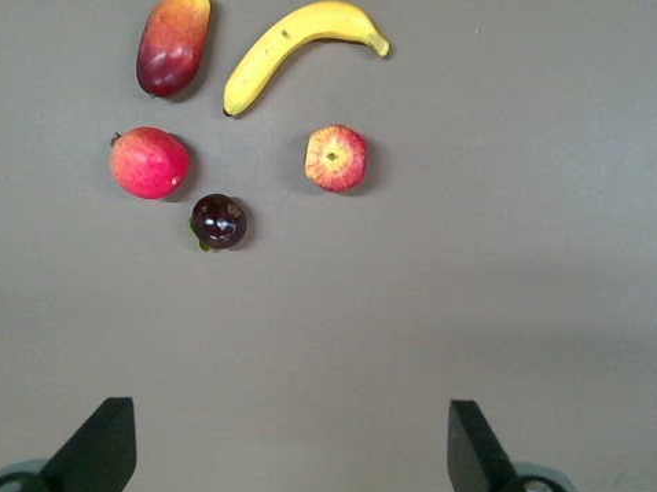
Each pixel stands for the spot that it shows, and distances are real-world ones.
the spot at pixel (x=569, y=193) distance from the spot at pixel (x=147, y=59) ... 479 mm
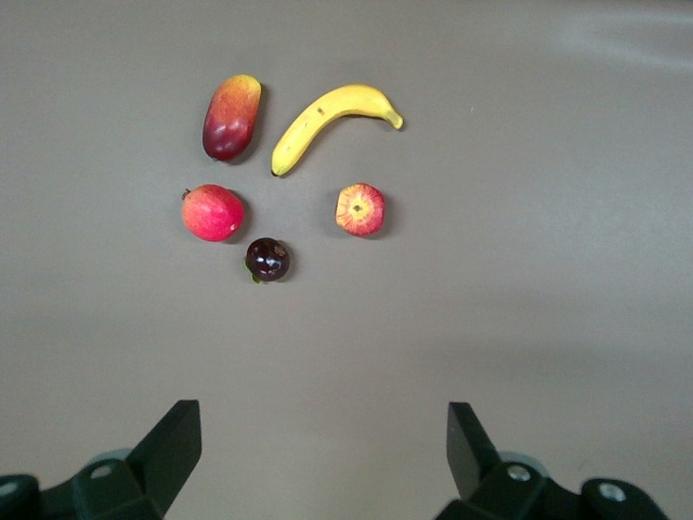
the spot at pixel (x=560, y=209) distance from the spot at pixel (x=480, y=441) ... 538 mm
